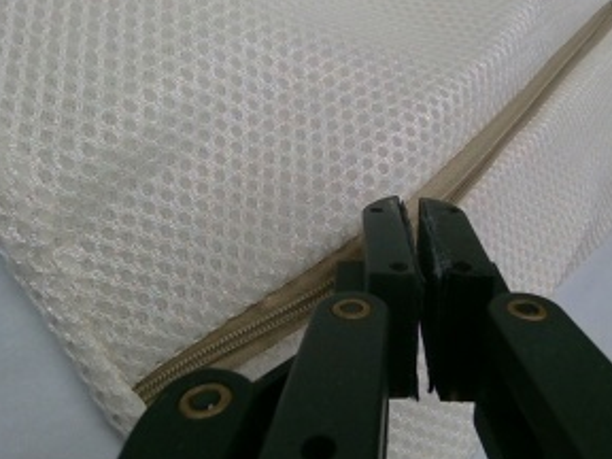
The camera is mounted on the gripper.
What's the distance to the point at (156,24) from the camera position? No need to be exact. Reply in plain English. In camera coordinates, the point at (156,24) has a depth of 0.14 m.
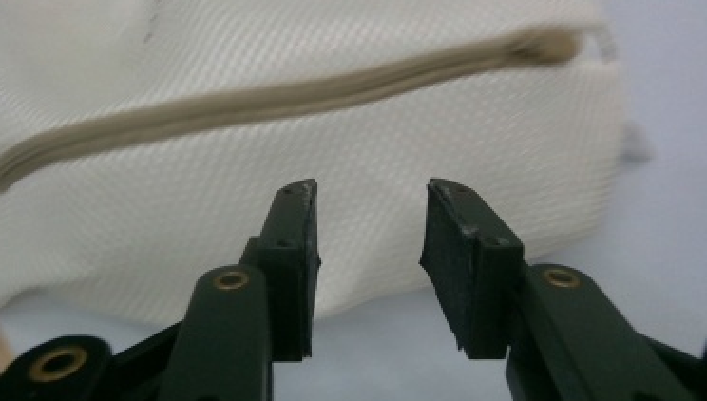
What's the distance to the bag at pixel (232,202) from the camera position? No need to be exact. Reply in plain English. In camera coordinates, the bag at pixel (232,202) has a depth of 0.16 m.
